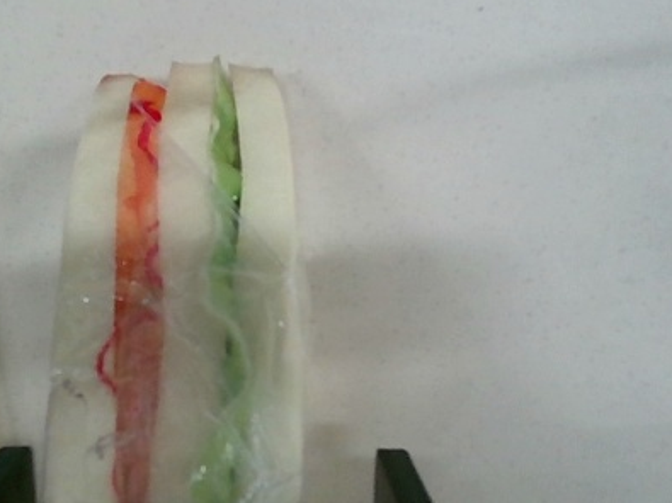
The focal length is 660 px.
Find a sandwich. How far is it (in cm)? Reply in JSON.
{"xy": [170, 347], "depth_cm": 12.7}
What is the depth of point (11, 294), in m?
0.19
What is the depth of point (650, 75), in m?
0.16
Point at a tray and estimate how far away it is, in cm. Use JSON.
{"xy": [528, 177], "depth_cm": 16.7}
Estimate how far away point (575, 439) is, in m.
0.18
